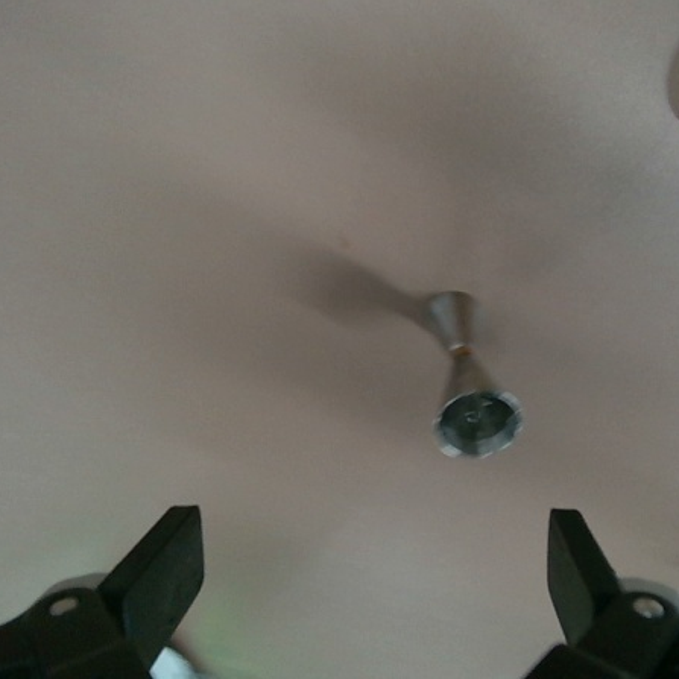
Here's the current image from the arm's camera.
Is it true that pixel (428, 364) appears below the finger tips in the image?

no

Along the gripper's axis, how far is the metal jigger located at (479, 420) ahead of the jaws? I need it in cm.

17

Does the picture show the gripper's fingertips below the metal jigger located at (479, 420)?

yes

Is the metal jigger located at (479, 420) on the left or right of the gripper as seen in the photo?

right

